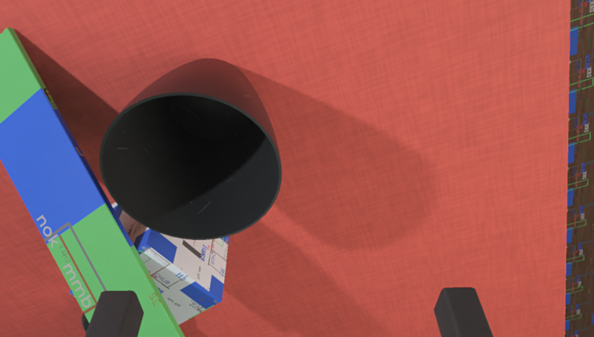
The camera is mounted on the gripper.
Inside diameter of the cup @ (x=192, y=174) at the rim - 9.4cm
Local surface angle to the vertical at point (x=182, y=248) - 0 deg
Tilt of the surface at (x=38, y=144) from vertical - 56 deg
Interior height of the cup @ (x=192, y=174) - 8.9cm
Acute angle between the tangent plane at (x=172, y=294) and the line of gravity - 90 deg
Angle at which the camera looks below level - 55 deg
